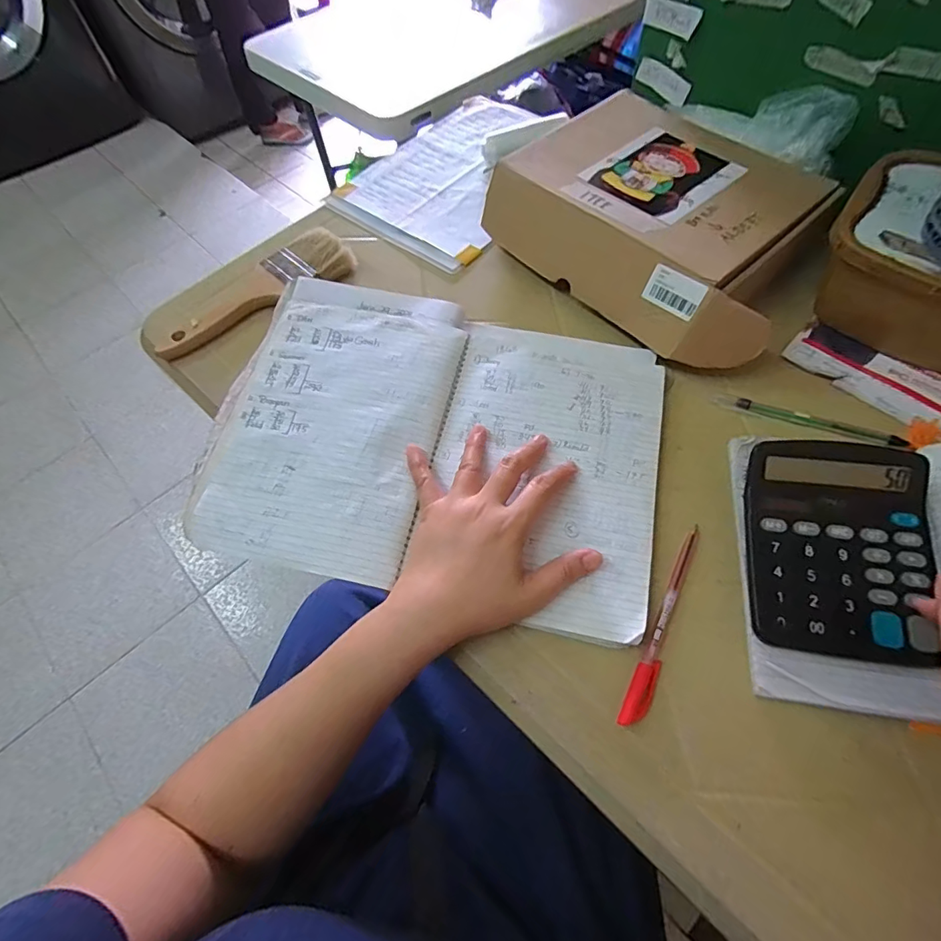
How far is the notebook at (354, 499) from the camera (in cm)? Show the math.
Opposite edges: (220, 405), (656, 506)
Physical size across the line of sight ≈ 37.7 cm
Apparent size = √((656 − 220)² + (506 − 405)²) = 448 px
Focal length ≈ 500 px
Distance = focal length × physical size ÷ apparent size = 500 × 37.7 ÷ 448 = 42.1 cm
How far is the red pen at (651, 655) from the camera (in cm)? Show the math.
Opposite edges: (697, 527), (627, 727)
Physical size across the line of sight ≈ 14.9 cm
Apparent size = √((697 − 627)² + (727 − 527)²) = 212 px
Distance = focal length × physical size ÷ apparent size = 500 × 14.9 ÷ 212 = 35.1 cm
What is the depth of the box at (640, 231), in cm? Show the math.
Opposite edges: (489, 184), (770, 326)
Physical size across the line of sight ≈ 31.5 cm
Apparent size = √((770 − 489)² + (326 − 184)²) = 315 px
Distance = focal length × physical size ÷ apparent size = 500 × 31.5 ÷ 315 = 50.0 cm
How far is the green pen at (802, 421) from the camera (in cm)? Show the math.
Opposite edges: (716, 398), (910, 446)
Physical size across the line of sight ≈ 16.9 cm
Apparent size = √((910 − 716)² + (446 − 398)²) = 200 px
Distance = focal length × physical size ÷ apparent size = 500 × 16.9 ÷ 200 = 42.2 cm
